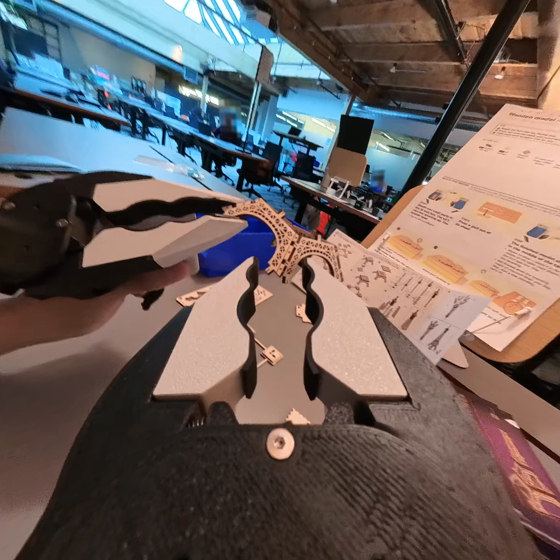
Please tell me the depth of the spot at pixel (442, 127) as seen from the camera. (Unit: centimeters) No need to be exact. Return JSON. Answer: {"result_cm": 71}
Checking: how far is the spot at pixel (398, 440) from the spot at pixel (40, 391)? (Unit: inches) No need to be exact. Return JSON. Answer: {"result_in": 12}
